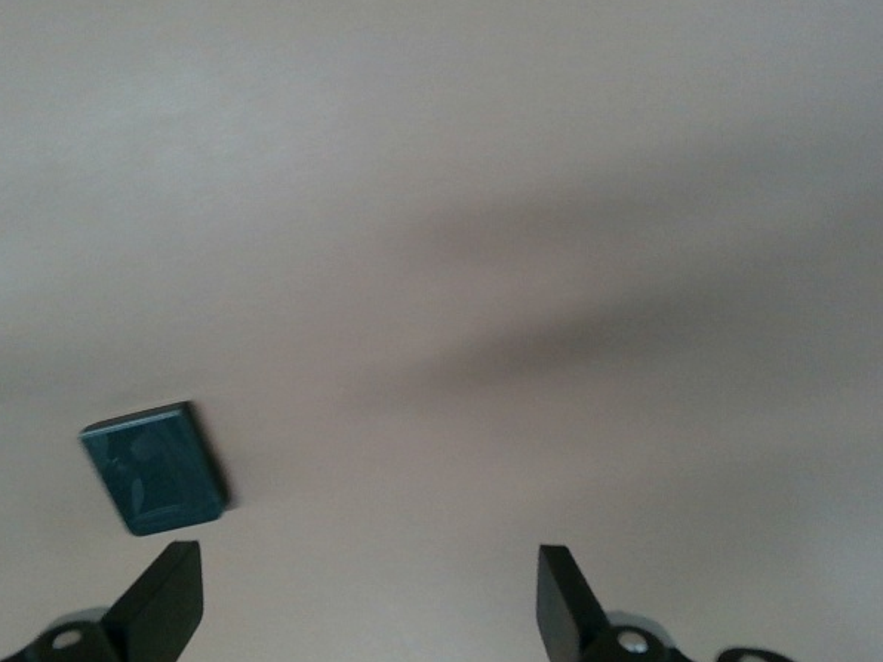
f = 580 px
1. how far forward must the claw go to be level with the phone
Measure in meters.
Roughly 0.214 m ahead of the tips.
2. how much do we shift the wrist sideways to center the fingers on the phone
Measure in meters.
0.159 m left, roughly.
